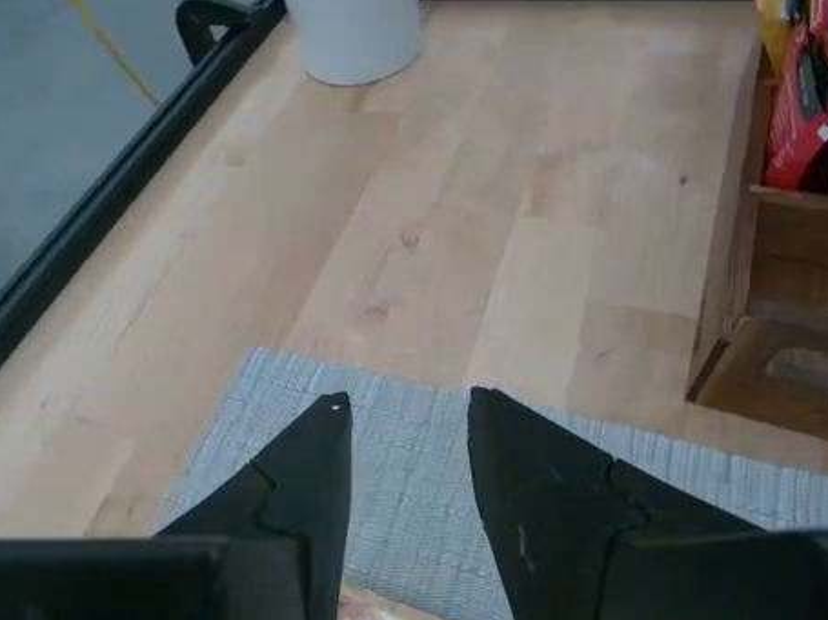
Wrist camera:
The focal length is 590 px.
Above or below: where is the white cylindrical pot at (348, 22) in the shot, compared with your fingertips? Above.
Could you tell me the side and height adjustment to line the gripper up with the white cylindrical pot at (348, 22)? Left: 12 mm, up: 98 mm.
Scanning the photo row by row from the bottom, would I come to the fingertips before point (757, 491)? No.
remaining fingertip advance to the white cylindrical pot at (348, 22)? About 339 mm.
